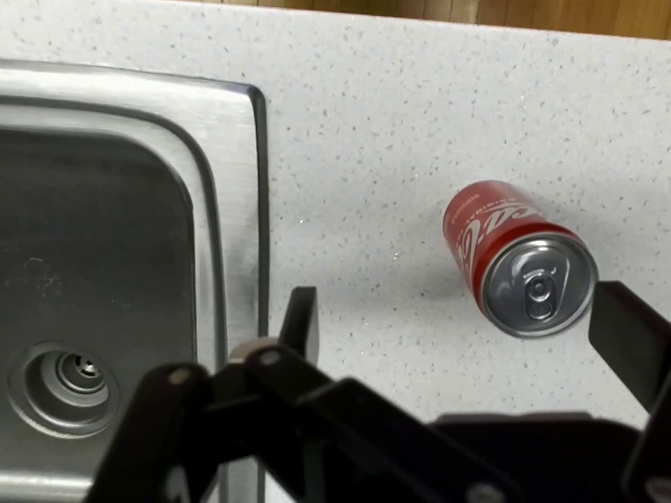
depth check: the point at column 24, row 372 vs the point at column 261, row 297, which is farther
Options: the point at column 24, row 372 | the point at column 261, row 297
the point at column 24, row 372
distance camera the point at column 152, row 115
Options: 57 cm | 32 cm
32 cm
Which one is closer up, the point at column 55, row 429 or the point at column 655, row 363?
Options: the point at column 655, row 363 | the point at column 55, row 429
the point at column 655, row 363
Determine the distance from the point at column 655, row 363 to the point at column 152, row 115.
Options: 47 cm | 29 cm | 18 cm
29 cm
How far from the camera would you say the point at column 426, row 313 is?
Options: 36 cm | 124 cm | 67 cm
36 cm
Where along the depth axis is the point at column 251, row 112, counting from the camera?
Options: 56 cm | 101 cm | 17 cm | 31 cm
31 cm
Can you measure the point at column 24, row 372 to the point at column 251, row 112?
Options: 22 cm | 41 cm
41 cm
